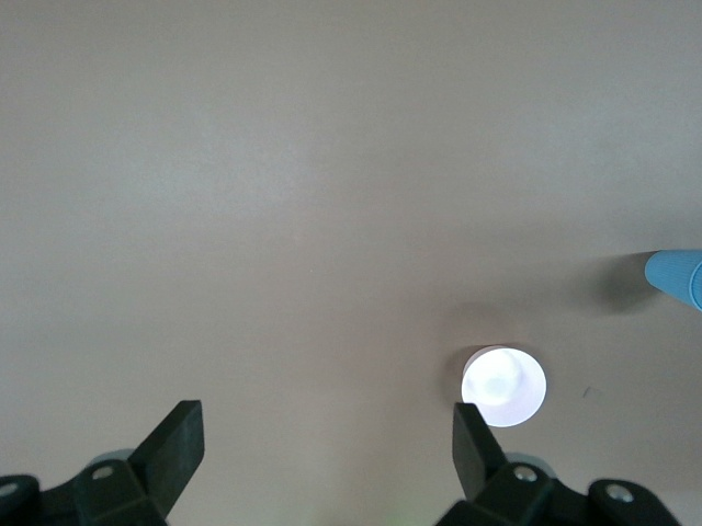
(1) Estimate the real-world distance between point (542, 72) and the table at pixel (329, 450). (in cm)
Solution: 63.0 centimeters
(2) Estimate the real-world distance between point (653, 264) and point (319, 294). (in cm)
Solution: 46.8 centimeters
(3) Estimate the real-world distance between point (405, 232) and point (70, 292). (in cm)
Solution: 51.3 centimeters
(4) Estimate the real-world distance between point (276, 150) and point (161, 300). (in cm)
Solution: 28.4 centimeters
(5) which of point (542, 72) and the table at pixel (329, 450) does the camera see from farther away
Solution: It would be the table at pixel (329, 450).
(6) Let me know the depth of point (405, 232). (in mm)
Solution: Close to 608 millimeters.
